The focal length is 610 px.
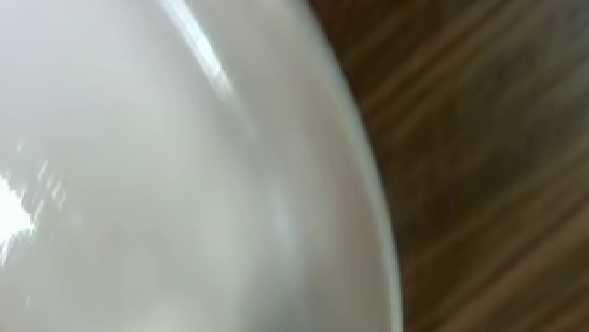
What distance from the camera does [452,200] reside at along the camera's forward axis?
8.8cm

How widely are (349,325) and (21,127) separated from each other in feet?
0.185

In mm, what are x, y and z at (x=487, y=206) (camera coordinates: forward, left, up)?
(88, -29, -6)

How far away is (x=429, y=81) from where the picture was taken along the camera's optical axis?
0.082 m

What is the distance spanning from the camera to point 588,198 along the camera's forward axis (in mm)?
88

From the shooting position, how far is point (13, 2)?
8.1 centimetres

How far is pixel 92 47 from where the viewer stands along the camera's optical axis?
0.083 meters

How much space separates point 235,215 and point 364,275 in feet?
0.070

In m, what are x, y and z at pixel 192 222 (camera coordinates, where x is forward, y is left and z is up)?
(0.091, 0.015, -0.009)

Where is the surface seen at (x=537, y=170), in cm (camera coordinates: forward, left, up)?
(8.6, -3.6, -0.1)

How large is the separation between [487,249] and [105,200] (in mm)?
58

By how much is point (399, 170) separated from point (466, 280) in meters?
0.022

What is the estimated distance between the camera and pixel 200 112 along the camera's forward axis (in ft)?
0.280

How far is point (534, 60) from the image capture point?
81 millimetres

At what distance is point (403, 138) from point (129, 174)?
0.130ft

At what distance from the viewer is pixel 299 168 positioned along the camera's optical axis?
0.087 m

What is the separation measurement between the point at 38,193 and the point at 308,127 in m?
0.041

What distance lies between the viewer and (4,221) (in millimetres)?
92
